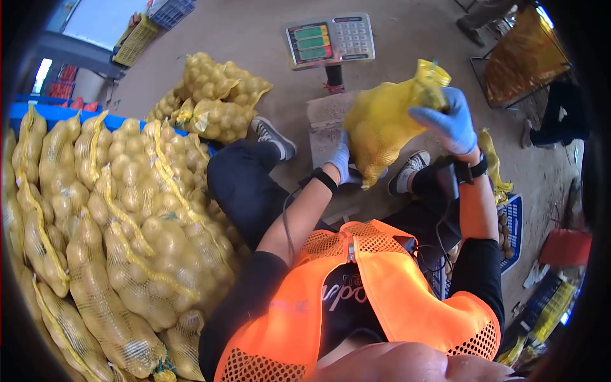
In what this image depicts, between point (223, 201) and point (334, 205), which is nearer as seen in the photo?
point (223, 201)

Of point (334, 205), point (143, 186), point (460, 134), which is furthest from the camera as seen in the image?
point (334, 205)

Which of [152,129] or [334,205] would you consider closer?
[152,129]

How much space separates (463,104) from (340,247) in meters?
0.286

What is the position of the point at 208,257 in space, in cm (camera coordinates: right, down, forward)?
(-23.8, 19.4, 45.2)

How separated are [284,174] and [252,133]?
9.63 inches

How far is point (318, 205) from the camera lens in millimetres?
430

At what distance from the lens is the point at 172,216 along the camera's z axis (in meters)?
0.431

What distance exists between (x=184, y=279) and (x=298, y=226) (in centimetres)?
28.6

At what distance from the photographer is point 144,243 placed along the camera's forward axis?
308mm

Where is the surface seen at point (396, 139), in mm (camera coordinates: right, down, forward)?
(204, -94, 365)

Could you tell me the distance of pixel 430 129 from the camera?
0.194m

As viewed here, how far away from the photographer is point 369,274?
23.4cm

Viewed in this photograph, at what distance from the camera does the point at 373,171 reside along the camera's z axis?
0.472 m

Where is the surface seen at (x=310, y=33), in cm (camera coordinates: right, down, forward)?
(3.3, -41.8, 42.5)

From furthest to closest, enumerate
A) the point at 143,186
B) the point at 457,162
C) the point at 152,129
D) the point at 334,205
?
1. the point at 334,205
2. the point at 152,129
3. the point at 143,186
4. the point at 457,162

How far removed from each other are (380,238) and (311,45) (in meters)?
0.512

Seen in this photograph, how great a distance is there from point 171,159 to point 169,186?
0.133m

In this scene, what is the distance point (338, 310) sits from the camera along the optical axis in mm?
223

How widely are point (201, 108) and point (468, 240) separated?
937 mm

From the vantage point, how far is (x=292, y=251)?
1.291 ft

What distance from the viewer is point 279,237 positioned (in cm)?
40.2

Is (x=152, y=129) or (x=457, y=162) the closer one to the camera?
(x=457, y=162)
